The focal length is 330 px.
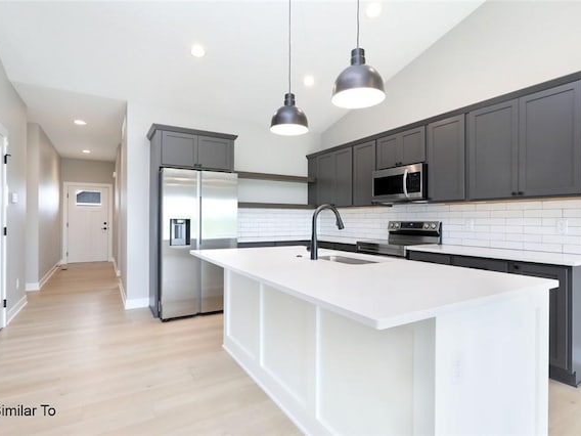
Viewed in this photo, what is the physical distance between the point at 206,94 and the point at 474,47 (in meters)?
3.17

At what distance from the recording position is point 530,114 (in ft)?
9.02

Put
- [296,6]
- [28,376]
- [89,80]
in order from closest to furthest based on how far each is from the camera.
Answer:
[28,376] < [296,6] < [89,80]

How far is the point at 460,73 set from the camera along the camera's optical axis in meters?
3.62

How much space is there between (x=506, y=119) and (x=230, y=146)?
10.1 ft

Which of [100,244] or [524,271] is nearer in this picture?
[524,271]

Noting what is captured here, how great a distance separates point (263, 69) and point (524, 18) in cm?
269

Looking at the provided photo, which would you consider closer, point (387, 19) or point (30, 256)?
point (387, 19)

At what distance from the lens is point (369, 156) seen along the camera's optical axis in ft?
14.6

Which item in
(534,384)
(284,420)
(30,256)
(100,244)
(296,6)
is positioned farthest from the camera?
(100,244)

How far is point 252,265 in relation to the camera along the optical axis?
2.03 metres

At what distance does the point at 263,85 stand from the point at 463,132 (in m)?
2.49

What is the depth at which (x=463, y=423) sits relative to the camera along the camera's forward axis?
1210 millimetres

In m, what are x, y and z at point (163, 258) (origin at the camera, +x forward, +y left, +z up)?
(3.91, 1.48, -0.47)

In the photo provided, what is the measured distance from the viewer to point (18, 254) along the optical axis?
4.37 meters

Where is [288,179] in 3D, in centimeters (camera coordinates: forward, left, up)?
(519, 2, 60)

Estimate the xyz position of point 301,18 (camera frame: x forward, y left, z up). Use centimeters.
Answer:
(339, -11, 202)

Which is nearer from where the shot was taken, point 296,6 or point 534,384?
point 534,384

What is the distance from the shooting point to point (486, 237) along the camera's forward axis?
340 centimetres

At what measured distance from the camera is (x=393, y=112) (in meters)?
4.44

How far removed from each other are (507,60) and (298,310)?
316cm

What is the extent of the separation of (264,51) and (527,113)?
8.81ft

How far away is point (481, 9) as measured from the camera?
3380mm
